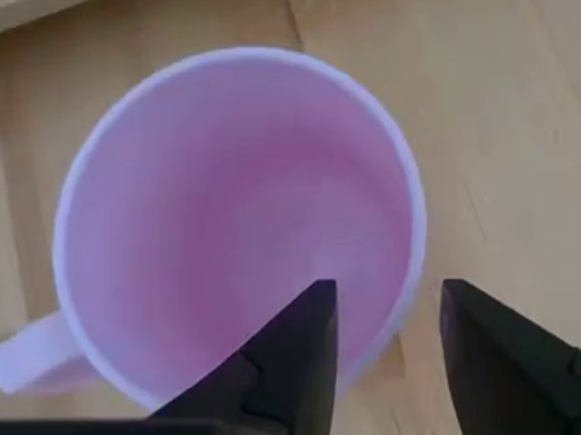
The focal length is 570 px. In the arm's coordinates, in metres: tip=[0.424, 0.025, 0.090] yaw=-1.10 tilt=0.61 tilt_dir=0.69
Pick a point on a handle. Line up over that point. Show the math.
Handle: pixel (39, 363)
Spot straight below the gripper: (414, 320)
Offset right in the image ≈ -0.090 m
Offset up in the image ≈ -0.014 m
Image right, in the arm's axes = (cos(yaw), sin(yaw)) = (cos(-1.10), sin(-1.10)) = (0.454, -0.891)
Image up, in the arm's axes = (-sin(yaw), cos(yaw)) = (0.891, 0.454)
Move = offset right · image right + offset up · image up = -0.090 · (0.454, -0.891) + (-0.014) · (0.891, 0.454) = (-0.053, 0.074) m
Target = tip + move = (0.424, 0.025) + (-0.053, 0.074) = (0.371, 0.099) m
Distance to move = √((-0.053)² + 0.074²) = 0.091 m
Lined up before the move (within 0.02 m)? 0.091 ≥ 0.02, so no
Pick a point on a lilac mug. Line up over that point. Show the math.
Lilac mug: pixel (241, 194)
Spot straight below the gripper: (414, 320)
Offset right in the image ≈ -0.057 m
Offset up in the image ≈ 0.041 m
Image right, in the arm's axes = (cos(yaw), sin(yaw)) = (cos(-1.10), sin(-1.10)) = (0.454, -0.891)
Image up, in the arm's axes = (-sin(yaw), cos(yaw)) = (0.891, 0.454)
Move = offset right · image right + offset up · image up = -0.057 · (0.454, -0.891) + 0.041 · (0.891, 0.454) = (0.011, 0.069) m
Target = tip + move = (0.424, 0.025) + (0.011, 0.069) = (0.435, 0.094) m
Distance to move = √(0.011² + 0.069²) = 0.070 m
Lined up before the move (within 0.02 m)? 0.070 ≥ 0.02, so no
